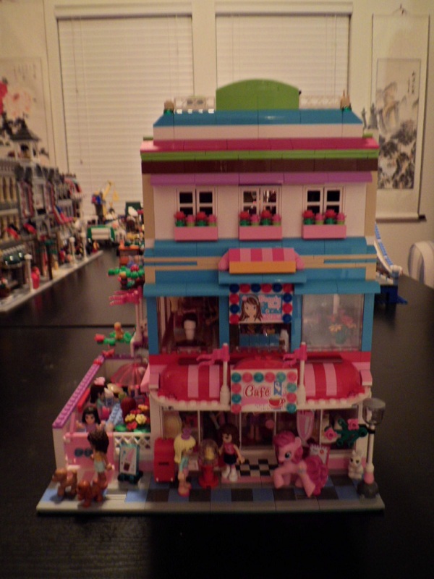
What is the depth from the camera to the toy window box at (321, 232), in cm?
34.2
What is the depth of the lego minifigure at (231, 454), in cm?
36.0
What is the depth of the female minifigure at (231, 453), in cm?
36.0
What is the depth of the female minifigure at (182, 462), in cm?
34.2
